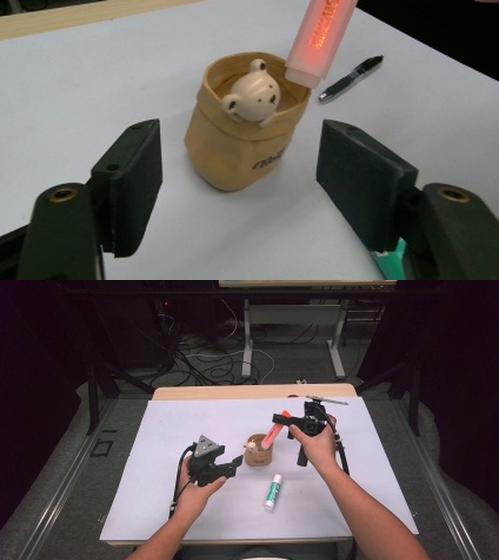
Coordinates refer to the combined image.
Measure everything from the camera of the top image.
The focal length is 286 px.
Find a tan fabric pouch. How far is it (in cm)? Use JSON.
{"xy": [239, 151], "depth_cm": 18.6}
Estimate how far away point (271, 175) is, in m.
0.238
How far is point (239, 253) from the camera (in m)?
0.192
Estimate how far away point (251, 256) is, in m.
0.192
